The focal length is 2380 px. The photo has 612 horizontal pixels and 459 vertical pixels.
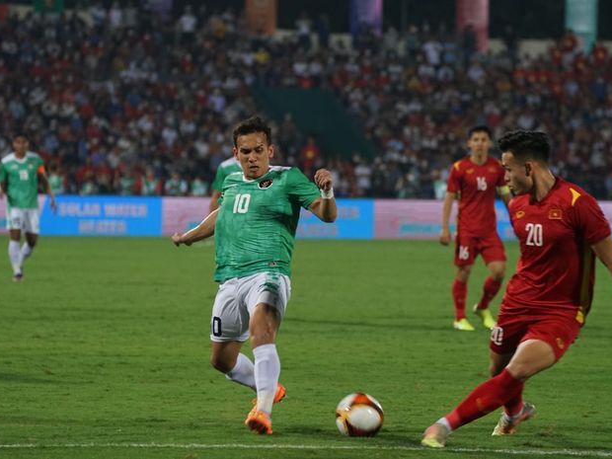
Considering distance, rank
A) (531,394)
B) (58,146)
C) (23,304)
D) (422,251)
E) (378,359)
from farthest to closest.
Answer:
1. (58,146)
2. (422,251)
3. (23,304)
4. (378,359)
5. (531,394)

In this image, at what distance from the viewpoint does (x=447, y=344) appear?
80.1ft

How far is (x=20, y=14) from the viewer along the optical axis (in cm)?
7958

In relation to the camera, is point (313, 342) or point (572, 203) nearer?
point (572, 203)

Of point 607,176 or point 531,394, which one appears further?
point 607,176

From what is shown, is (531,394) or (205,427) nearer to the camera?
(205,427)

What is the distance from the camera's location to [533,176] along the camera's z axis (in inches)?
530

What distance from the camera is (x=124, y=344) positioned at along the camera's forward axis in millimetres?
23515

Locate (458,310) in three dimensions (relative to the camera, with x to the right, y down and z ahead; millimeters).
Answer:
(1734, 920, 27104)

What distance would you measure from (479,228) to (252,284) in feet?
40.1

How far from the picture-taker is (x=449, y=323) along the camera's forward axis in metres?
28.4

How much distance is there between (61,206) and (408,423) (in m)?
46.7

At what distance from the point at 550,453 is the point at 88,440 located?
2.68 meters

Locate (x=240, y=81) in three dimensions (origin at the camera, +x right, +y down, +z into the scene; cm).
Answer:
(-207, -468, 7531)

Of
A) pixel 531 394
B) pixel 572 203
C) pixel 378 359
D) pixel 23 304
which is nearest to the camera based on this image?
pixel 572 203

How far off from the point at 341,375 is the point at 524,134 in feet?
22.5

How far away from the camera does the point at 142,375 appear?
19.7 meters

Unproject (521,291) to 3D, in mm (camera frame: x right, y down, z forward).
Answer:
(1246, 359, 13774)

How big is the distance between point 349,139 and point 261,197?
60.2m

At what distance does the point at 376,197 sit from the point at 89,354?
45663 millimetres

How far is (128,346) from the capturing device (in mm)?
23231

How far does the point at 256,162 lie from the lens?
15026 mm

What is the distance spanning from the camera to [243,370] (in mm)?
15593
